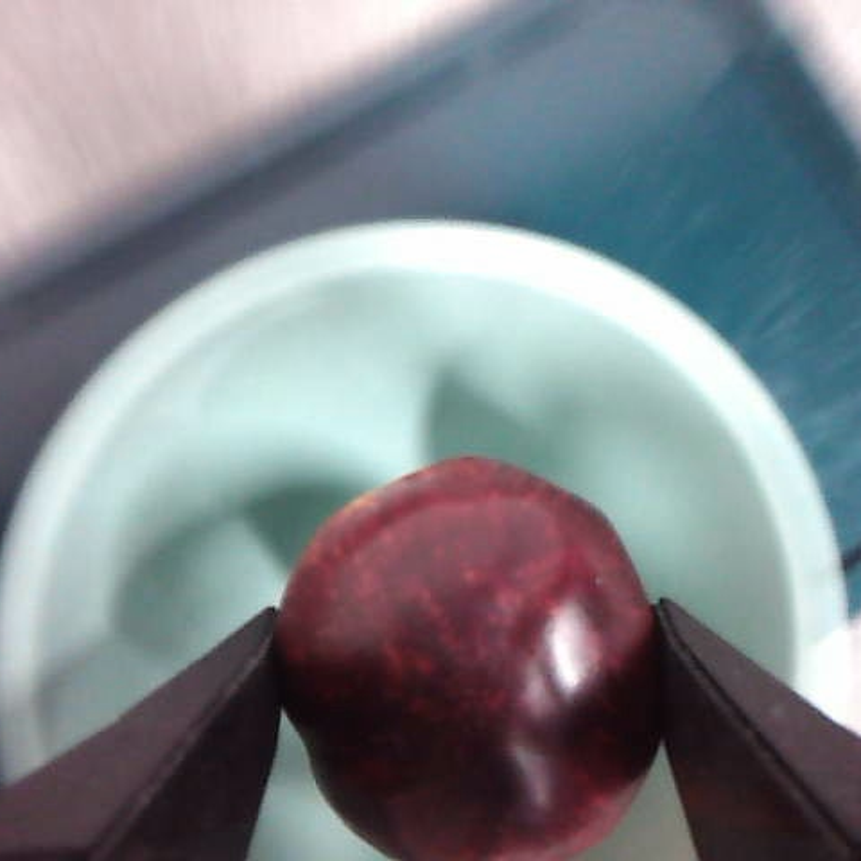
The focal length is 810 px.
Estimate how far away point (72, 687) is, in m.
0.125
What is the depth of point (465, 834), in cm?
10.3
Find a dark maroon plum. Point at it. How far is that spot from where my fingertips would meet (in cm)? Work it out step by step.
Where the fingertips would meet: pixel (479, 627), depth ≈ 12.3 cm
Dark maroon plum: pixel (472, 659), depth ≈ 10.3 cm
Forward = object depth − fingertip depth = 10.3 − 12.3 = -2.0 cm
Right of the fingertips ≈ -0.1 cm
Down from the fingertips ≈ -0.1 cm
Straight-line distance = √(forward² + right² + down²) = √((-2.0)² + (-0.1)² + (-0.1)²) = 2.0 cm
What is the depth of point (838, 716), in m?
0.187
